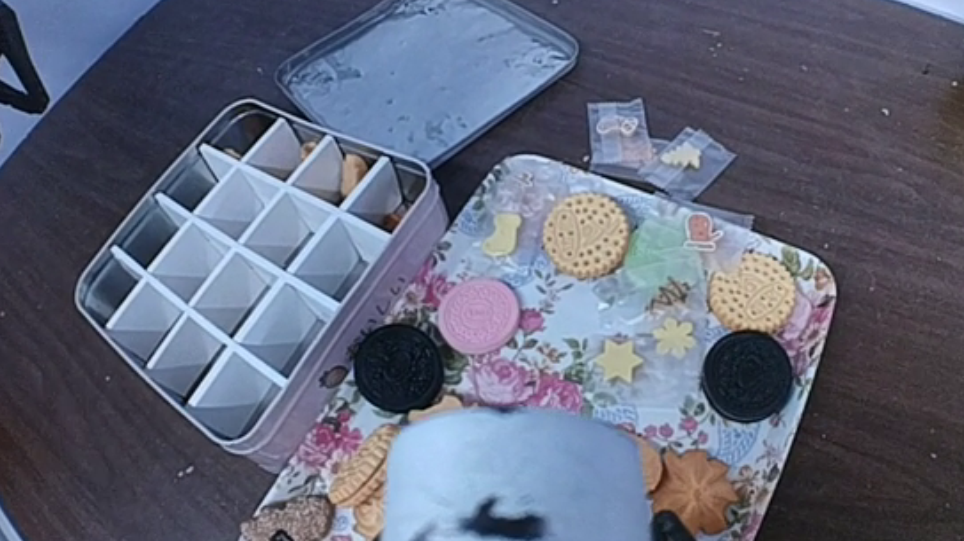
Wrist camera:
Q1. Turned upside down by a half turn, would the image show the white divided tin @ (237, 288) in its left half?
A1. no

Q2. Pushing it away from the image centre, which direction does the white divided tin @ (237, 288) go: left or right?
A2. left

